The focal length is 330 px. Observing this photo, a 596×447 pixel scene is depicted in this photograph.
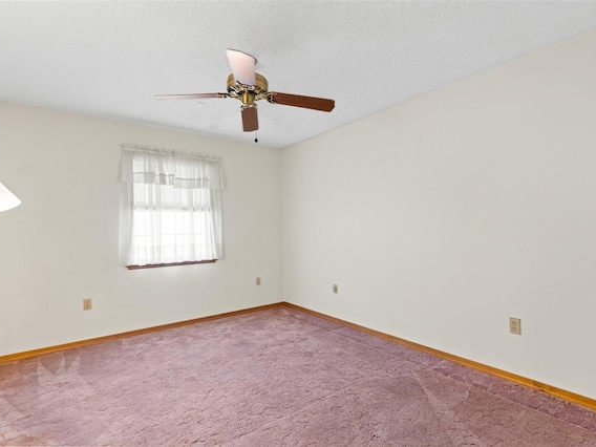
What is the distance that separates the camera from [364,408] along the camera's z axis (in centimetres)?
214

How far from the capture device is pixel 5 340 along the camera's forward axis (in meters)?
3.08

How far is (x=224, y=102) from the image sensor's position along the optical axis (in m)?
3.21

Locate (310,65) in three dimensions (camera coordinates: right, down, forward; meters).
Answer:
(0.09, -1.20, 2.51)

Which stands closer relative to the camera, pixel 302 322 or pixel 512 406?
pixel 512 406

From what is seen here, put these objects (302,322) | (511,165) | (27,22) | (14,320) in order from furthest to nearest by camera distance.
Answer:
(302,322)
(14,320)
(511,165)
(27,22)

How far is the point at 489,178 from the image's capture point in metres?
2.64

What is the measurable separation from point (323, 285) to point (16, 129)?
3.67 meters

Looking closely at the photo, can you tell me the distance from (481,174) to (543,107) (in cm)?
61

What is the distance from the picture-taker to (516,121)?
2487 mm

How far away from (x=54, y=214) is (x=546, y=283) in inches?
172

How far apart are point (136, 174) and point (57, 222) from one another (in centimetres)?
91

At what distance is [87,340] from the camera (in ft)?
11.4

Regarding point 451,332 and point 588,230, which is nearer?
point 588,230

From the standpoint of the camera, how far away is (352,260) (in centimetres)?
392

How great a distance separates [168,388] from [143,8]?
251 cm

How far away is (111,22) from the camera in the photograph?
198 cm

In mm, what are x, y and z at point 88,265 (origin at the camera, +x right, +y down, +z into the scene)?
(-2216, 452, 3533)

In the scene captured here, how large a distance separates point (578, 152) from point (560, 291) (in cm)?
95

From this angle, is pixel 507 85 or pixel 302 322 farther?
pixel 302 322

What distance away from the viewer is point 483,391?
233 centimetres

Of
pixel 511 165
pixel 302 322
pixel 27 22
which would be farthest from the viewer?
pixel 302 322

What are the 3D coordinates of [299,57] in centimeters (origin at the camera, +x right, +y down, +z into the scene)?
(1, -120, 239)
